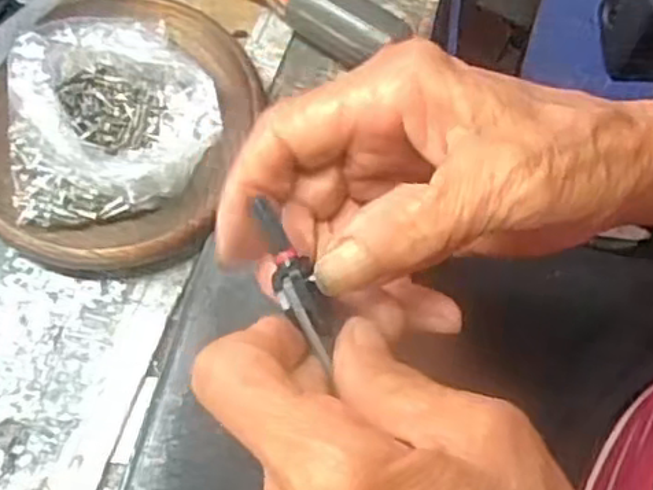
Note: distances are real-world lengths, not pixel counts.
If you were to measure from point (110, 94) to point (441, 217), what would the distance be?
0.524 feet

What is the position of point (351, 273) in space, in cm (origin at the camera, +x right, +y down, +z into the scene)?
(0.6, 0.8, 20.9)

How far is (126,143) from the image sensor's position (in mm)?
302

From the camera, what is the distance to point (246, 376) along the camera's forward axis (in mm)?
177

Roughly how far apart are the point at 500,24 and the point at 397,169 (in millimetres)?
925

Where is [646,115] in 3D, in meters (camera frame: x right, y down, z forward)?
(0.092, -0.037, 0.240)

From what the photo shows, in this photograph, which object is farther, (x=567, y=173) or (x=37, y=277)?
(x=37, y=277)

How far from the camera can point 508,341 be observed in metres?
0.389

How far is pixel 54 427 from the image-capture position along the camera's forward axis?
10.37 inches

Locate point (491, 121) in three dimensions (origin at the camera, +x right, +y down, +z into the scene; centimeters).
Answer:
(4.3, -3.3, 21.7)

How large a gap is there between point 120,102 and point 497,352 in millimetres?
210

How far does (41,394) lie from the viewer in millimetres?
268

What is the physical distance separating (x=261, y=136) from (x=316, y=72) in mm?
116

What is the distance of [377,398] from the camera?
0.199m

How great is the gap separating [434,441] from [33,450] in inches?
5.73

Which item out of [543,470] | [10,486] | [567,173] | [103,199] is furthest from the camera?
[103,199]

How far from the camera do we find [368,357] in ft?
0.682

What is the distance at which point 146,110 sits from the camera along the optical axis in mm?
305

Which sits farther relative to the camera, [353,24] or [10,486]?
[353,24]

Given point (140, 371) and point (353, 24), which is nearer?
point (140, 371)

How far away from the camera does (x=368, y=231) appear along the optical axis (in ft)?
0.680

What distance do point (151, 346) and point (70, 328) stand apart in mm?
30

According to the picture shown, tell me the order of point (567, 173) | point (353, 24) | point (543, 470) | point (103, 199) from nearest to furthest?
point (543, 470) → point (567, 173) → point (103, 199) → point (353, 24)
